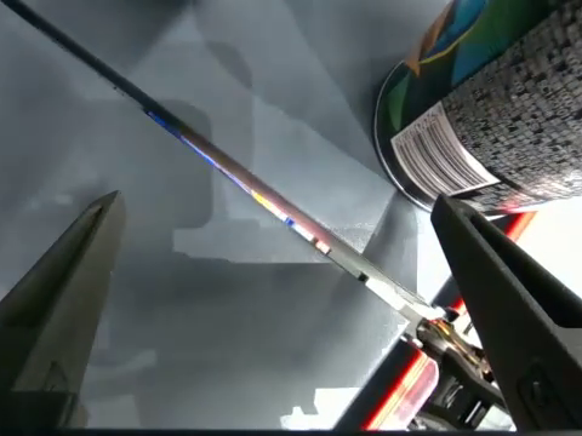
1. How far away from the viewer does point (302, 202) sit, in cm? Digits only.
14.9
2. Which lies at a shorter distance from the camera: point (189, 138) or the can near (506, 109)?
can near (506, 109)
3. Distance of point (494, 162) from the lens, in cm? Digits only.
10.8
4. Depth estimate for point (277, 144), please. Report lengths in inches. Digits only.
5.9
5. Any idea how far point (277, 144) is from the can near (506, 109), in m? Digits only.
0.077
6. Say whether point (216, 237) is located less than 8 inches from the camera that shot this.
yes
